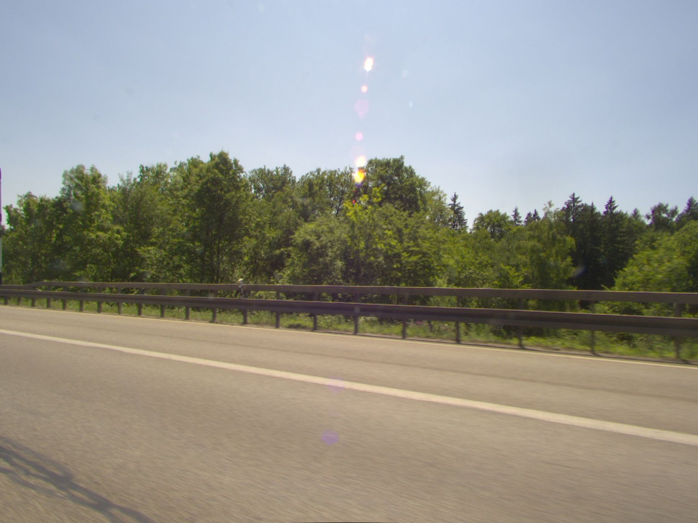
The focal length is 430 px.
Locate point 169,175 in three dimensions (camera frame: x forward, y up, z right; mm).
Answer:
(37505, 7219, -15730)

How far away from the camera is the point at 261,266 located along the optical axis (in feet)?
82.2

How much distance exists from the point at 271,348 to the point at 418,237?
47.4 feet

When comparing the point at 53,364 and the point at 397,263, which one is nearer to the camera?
the point at 53,364

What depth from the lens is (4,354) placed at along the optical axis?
25.8 ft

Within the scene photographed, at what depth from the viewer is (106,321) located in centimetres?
1311

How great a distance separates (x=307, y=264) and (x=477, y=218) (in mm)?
42533

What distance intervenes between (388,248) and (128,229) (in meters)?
19.7

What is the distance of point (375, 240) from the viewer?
1960cm

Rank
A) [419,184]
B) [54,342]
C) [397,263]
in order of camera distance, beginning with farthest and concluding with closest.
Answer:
[419,184] > [397,263] > [54,342]

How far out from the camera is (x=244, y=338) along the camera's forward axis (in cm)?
970

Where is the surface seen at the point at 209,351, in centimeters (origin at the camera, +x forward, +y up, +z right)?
(816, -167, -268)

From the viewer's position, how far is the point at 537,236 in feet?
108

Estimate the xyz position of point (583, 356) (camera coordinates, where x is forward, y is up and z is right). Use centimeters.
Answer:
(816, -174, 445)

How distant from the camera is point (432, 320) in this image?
9.64m

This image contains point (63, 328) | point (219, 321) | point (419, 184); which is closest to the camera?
point (63, 328)

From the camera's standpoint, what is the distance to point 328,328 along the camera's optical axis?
11.9 metres

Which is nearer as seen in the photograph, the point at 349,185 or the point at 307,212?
the point at 307,212

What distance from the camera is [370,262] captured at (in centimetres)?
2023

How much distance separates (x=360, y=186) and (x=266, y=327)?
30.1m

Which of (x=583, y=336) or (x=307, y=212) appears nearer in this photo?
(x=583, y=336)

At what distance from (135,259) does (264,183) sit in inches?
1092

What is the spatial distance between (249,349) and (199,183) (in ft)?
56.5
